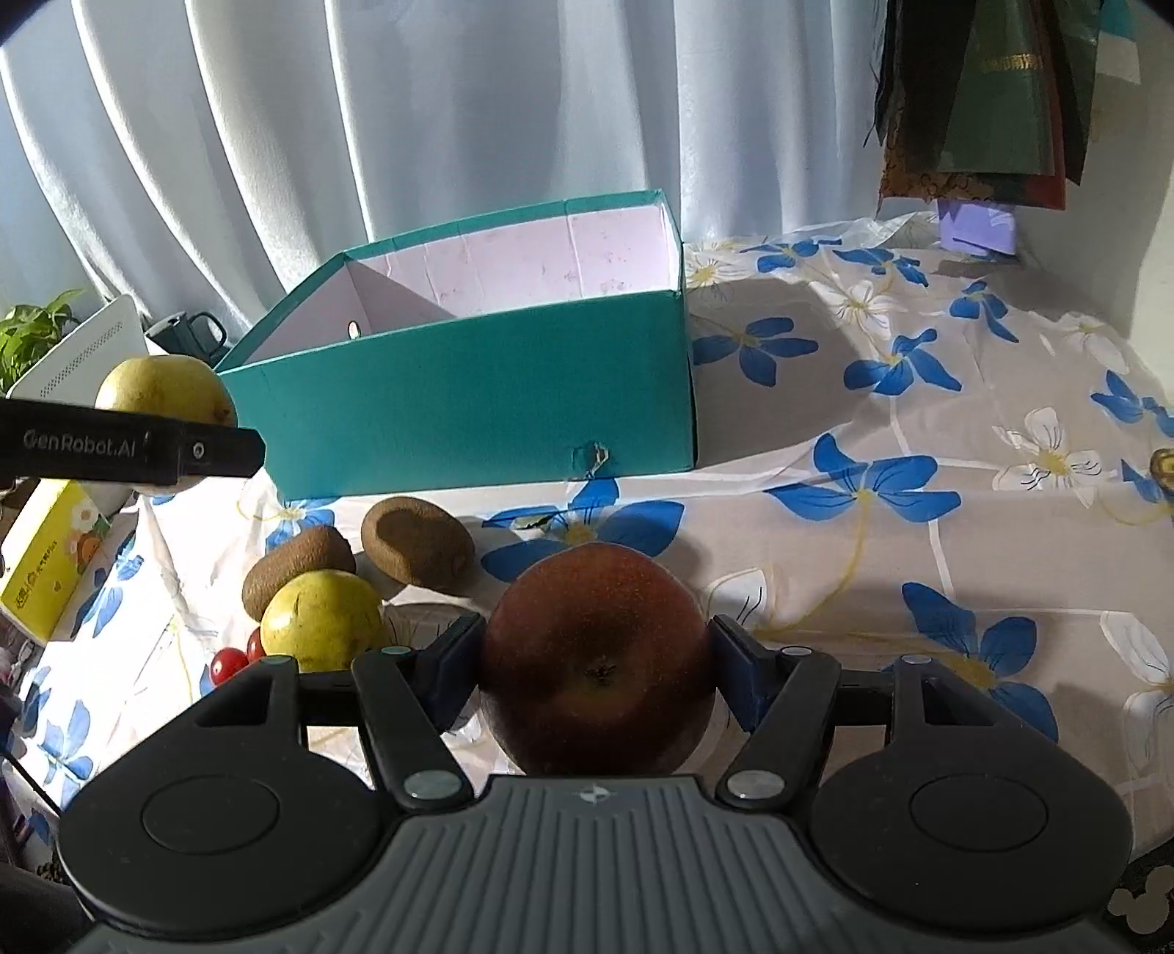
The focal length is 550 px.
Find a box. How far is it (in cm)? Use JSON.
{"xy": [515, 346], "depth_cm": 25.1}
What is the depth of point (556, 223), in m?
0.398
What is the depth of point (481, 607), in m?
0.259
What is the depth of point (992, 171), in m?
0.257
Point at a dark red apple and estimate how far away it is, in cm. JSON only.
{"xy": [596, 657], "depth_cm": 10.9}
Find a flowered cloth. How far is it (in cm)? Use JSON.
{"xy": [927, 445], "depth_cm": 28.4}
